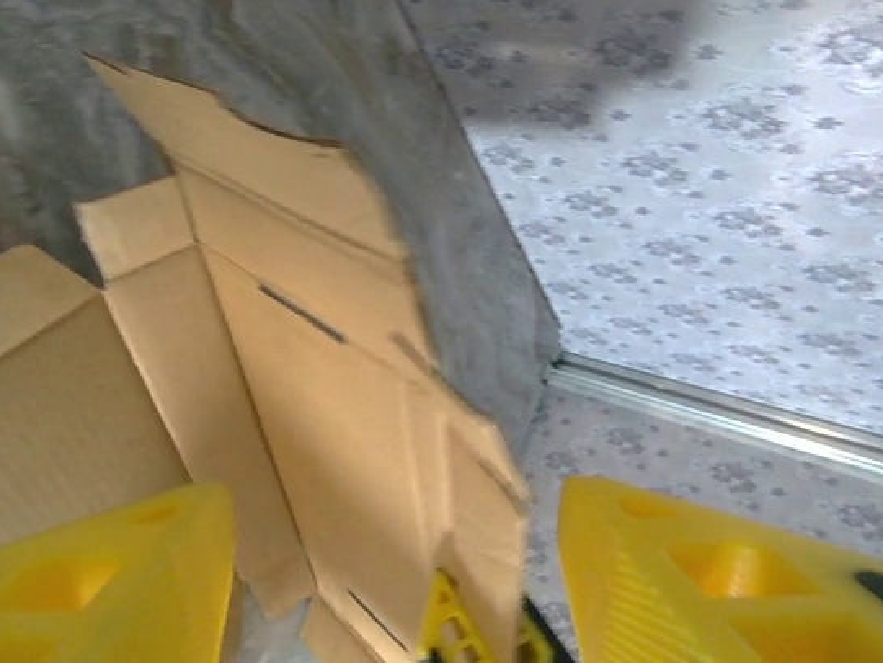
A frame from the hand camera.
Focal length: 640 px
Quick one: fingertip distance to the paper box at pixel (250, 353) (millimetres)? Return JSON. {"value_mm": 254}
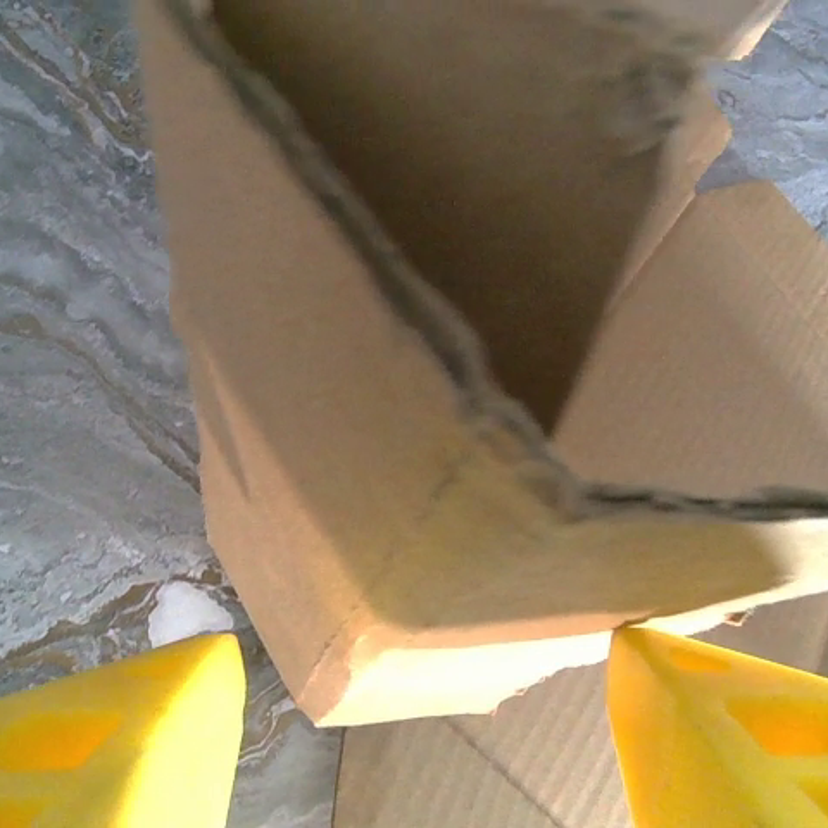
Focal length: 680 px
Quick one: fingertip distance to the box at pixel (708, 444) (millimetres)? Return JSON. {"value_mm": 220}
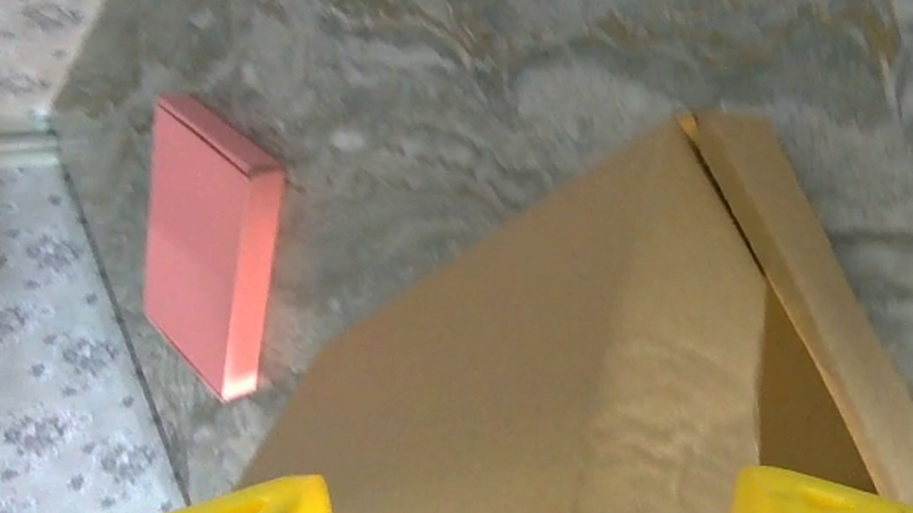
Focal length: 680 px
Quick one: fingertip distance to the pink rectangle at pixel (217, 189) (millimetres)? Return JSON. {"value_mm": 440}
